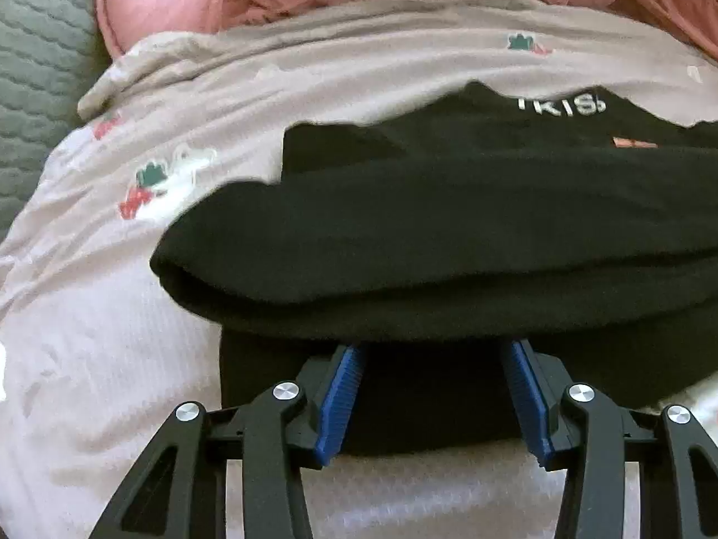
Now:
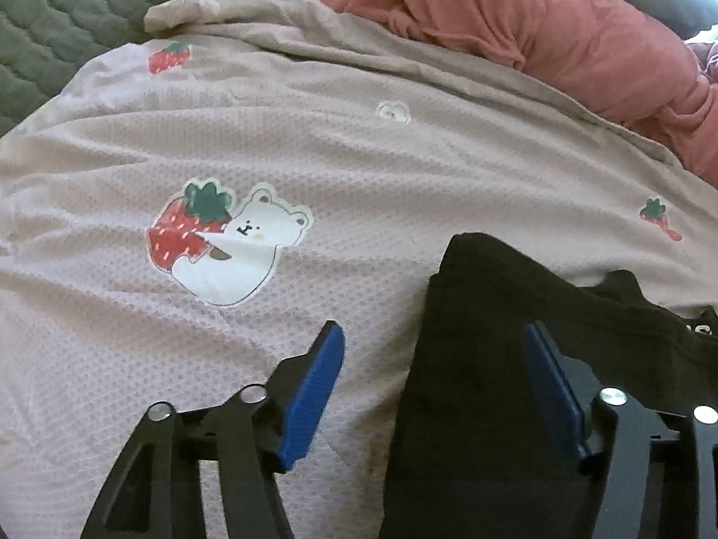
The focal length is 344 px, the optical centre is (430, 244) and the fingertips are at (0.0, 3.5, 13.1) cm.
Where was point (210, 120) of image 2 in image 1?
[142, 135]
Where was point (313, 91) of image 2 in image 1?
[209, 89]
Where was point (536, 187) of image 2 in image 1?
[379, 64]
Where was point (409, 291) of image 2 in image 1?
[277, 155]
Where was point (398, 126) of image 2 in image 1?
[270, 78]
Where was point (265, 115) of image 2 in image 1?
[176, 114]
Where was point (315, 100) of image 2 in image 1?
[211, 93]
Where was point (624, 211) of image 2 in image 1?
[482, 51]
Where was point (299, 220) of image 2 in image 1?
[208, 156]
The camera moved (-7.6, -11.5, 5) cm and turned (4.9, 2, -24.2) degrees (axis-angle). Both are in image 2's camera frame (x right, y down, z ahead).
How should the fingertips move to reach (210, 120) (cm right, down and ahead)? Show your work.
Match in image 1: (142, 135)
Lens distortion: too large to triangulate
Depth ≈ 20.2 cm
Right of the camera ≈ -16.2 cm
Down from the camera ≈ -9.1 cm
Offset = (right, down, depth) - fingertips = (-16.2, -9.1, 20.2) - (0.0, 3.5, 13.1) = (-16.2, -12.6, 7.1) cm
Would closing now pinch that exact spot? no
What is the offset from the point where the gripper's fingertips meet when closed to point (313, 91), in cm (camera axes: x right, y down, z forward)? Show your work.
Match in image 1: (209, 89)
Lens distortion: too large to triangulate
Depth ≈ 28.4 cm
Right of the camera ≈ -10.9 cm
Down from the camera ≈ -14.3 cm
Offset = (right, down, depth) - fingertips = (-10.9, -14.3, 28.4) - (0.0, 3.5, 13.1) = (-10.9, -17.8, 15.3) cm
Would closing now pinch that exact spot? no
